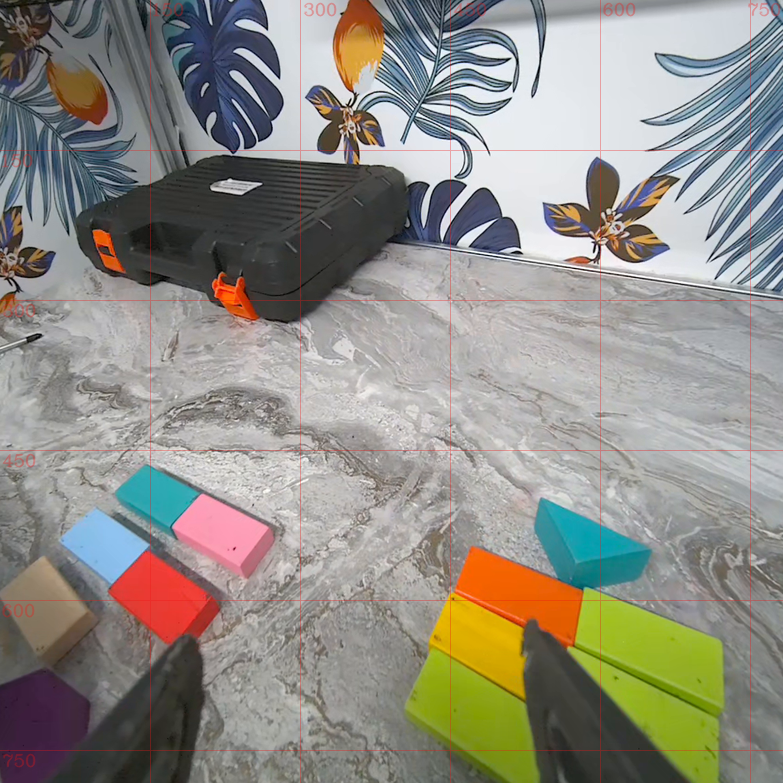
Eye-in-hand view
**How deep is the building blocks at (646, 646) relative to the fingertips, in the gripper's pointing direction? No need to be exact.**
84 mm

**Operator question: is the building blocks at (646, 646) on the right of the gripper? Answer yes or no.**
yes

